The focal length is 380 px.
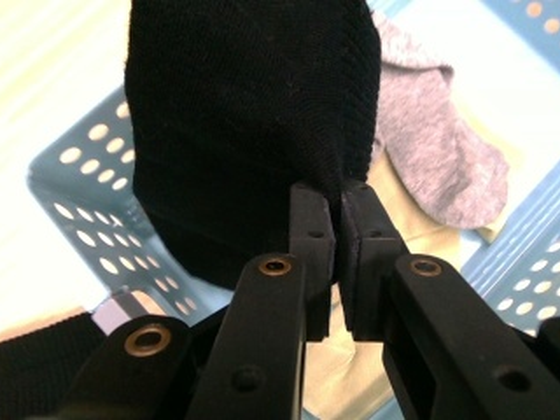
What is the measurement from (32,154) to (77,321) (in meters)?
0.109

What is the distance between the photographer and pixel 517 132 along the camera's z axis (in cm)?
23.5

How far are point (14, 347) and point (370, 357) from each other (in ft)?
0.648

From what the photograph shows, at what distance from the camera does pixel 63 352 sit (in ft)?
0.712

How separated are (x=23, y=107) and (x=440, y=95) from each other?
0.255 metres

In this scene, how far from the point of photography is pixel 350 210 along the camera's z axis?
97mm

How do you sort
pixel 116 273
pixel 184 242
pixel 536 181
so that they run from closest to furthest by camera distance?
1. pixel 116 273
2. pixel 184 242
3. pixel 536 181

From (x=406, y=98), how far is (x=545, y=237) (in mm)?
119

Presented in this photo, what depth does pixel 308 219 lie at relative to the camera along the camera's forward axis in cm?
9.3

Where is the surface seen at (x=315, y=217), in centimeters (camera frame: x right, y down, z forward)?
(0.9, 0.2, 9.4)

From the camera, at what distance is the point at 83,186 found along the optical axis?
18.7cm

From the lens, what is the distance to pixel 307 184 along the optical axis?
11.8 centimetres

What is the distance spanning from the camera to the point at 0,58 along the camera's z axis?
9.84 inches

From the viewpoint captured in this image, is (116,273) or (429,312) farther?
(116,273)

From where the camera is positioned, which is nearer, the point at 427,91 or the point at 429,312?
the point at 429,312

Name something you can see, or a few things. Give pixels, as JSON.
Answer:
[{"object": "limp black sock", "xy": [238, 132]}]

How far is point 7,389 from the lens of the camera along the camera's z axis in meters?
0.214

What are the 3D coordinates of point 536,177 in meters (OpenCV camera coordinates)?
(0.163, -0.021, 0.231)
